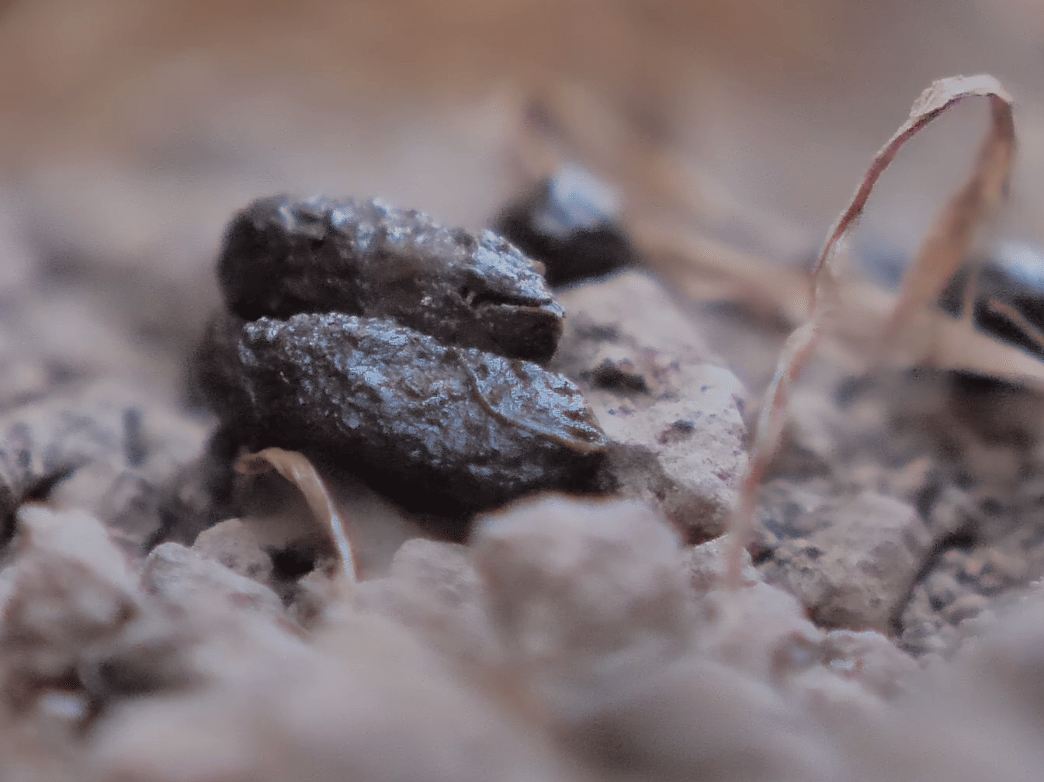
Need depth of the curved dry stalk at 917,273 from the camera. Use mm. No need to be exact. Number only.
102

